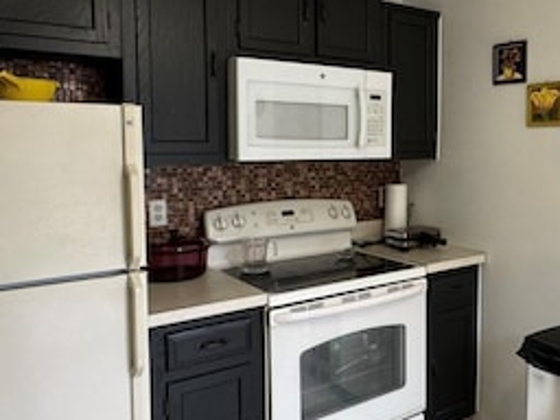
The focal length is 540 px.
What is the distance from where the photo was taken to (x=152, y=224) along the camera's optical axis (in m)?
2.51

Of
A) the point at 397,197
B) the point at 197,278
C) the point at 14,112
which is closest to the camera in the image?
the point at 14,112

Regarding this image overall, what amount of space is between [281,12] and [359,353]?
1.53 m

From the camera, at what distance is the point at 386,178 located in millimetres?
3119

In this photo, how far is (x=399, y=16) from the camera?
2.64 m

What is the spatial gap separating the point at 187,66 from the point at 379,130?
3.08ft

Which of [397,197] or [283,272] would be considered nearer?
[283,272]

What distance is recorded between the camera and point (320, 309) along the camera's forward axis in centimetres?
215

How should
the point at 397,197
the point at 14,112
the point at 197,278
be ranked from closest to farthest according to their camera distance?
the point at 14,112, the point at 197,278, the point at 397,197

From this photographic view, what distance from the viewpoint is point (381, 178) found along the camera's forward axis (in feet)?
10.2

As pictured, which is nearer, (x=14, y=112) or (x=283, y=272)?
(x=14, y=112)

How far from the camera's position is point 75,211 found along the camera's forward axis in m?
1.71

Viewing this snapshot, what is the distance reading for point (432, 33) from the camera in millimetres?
2758

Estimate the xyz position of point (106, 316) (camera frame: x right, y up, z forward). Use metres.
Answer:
(-0.47, -0.31, 1.78)

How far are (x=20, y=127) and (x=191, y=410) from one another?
108cm

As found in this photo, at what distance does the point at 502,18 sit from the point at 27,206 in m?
2.09

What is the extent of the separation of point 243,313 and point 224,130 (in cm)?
77

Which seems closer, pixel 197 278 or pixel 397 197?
pixel 197 278

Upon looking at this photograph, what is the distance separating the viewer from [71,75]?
7.78 ft

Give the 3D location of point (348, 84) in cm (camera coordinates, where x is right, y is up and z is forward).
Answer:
(36, 60, 251)

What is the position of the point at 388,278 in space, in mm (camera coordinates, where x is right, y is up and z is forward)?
(498, -294, 2299)

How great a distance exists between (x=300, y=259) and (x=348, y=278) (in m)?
0.50

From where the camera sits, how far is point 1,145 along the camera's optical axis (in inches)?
63.7
